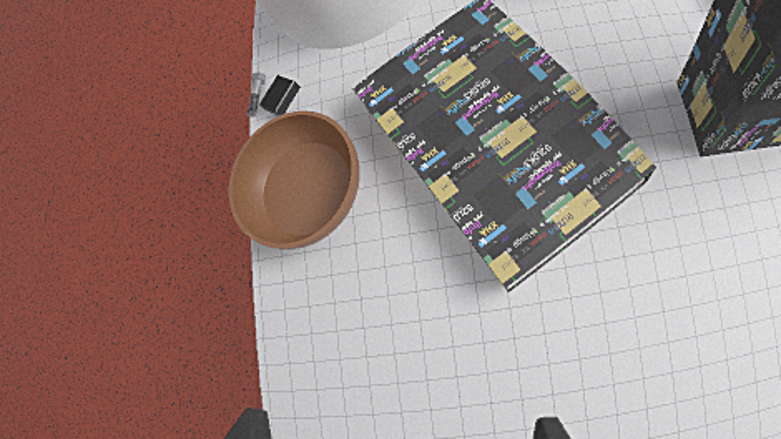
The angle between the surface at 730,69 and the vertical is 0 degrees.
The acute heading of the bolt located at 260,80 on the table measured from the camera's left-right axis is 85 degrees.
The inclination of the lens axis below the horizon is 68 degrees.
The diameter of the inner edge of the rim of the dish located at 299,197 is 10 centimetres.
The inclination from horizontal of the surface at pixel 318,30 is 88 degrees.
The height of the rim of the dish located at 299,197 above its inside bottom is 3 centimetres.
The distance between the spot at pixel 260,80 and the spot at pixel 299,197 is 12 centimetres.
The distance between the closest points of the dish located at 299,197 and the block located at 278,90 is 2 centimetres.
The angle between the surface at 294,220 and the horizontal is 0 degrees.
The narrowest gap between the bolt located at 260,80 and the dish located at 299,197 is 4 centimetres.
